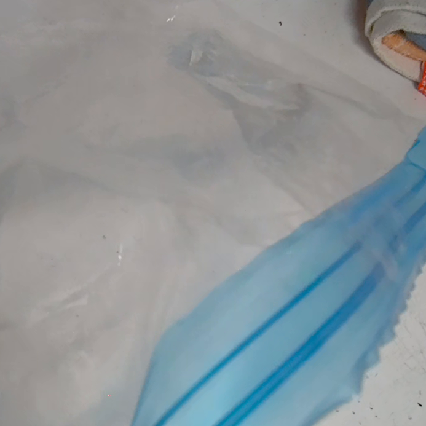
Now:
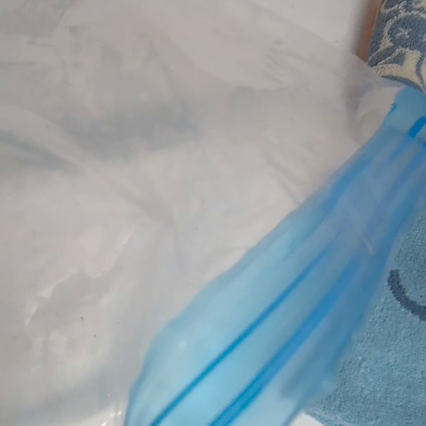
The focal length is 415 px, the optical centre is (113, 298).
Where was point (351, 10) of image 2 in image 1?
out of view
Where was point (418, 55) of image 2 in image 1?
out of view
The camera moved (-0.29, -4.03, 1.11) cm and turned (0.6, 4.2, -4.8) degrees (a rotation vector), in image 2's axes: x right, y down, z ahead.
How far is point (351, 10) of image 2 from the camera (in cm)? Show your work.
In image 1: out of view, so can't triangulate
Depth ~ 31.3 cm
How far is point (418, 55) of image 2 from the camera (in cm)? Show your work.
In image 1: out of view, so can't triangulate
Depth ~ 28.0 cm
